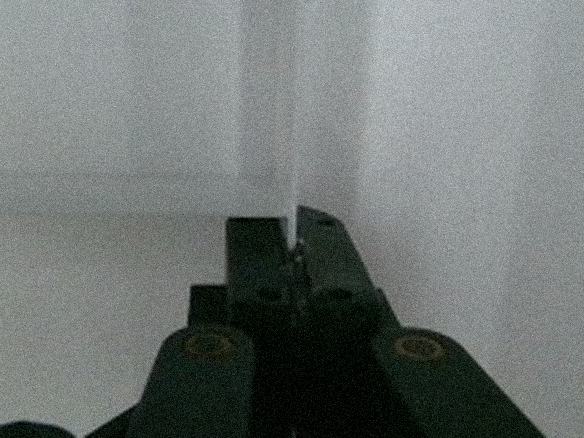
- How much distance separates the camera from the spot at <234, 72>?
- 16.1 cm
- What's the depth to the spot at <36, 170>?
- 16.3 cm
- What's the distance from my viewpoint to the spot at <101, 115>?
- 16.1 cm
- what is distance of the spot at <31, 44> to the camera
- 15.7 cm
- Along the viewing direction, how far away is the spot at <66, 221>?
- 16.4 cm
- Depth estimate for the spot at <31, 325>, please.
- 17.0 cm
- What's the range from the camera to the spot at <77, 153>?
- 16.3 cm
